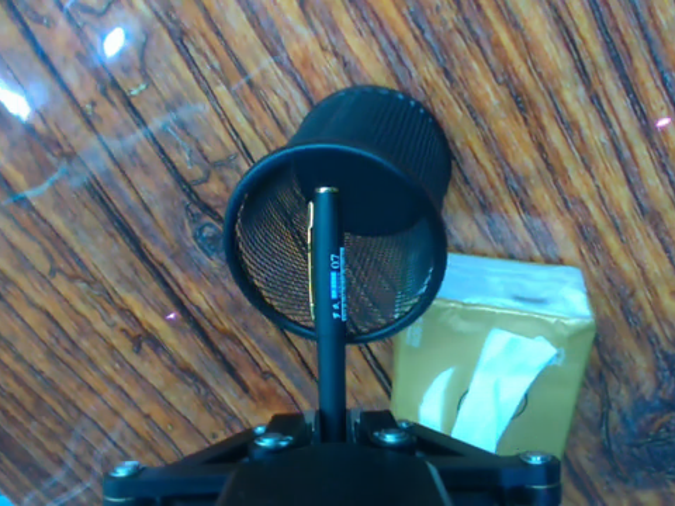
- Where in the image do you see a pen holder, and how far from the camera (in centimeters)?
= (373, 134), 24.6 cm
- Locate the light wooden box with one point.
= not found
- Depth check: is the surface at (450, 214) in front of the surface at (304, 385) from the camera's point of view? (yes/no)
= yes
